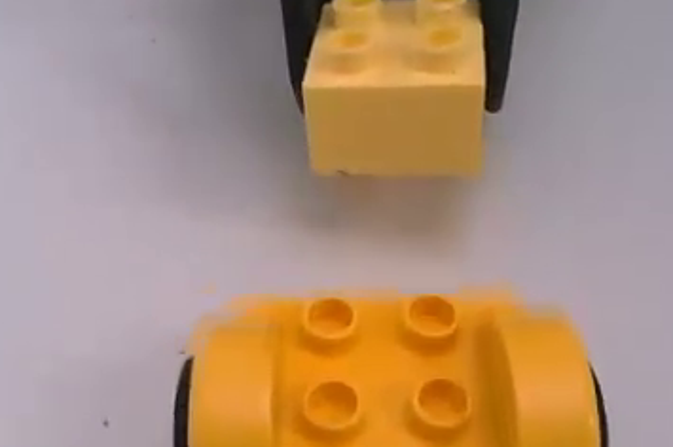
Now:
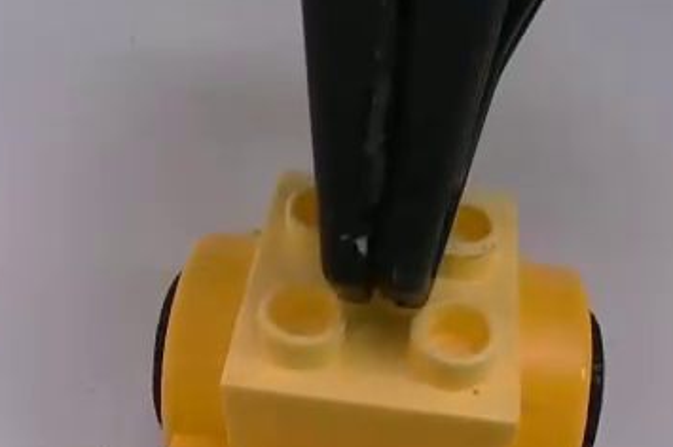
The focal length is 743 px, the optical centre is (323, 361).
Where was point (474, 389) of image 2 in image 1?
moved
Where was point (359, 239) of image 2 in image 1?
moved
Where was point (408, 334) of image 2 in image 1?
moved
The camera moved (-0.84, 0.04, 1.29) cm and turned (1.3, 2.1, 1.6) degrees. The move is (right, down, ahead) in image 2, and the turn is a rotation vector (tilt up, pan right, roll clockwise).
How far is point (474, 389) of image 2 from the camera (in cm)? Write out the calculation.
Same point in image 1: it moved, so can't triangulate
Depth by eye ≈ 8.1 cm
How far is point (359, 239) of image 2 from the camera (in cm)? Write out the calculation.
Same point in image 1: it moved, so can't triangulate
Depth by eye ≈ 7.3 cm
